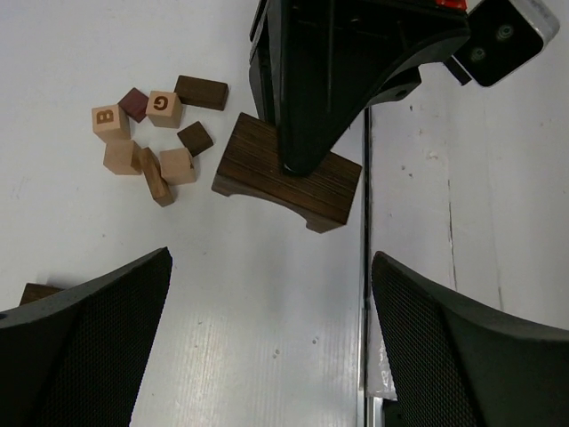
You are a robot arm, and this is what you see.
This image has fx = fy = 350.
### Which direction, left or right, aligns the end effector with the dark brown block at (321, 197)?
Right

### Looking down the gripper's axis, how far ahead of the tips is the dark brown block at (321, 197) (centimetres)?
2.0 centimetres

